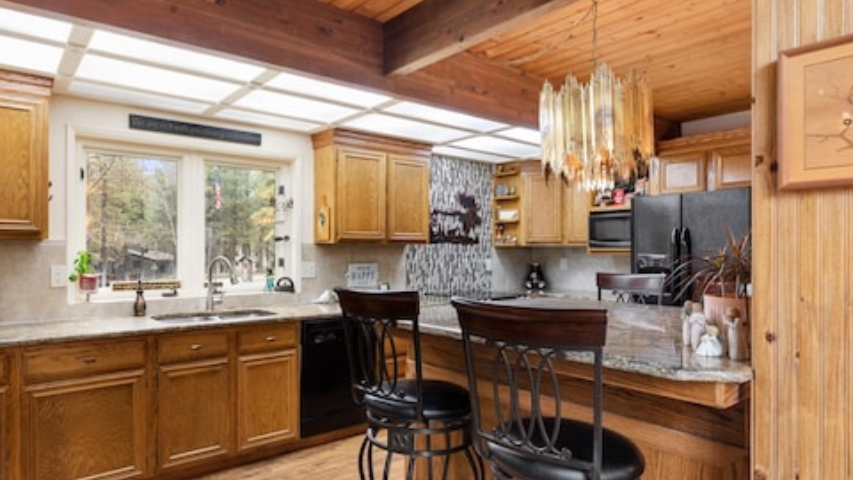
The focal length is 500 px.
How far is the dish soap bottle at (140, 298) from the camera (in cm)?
332.4
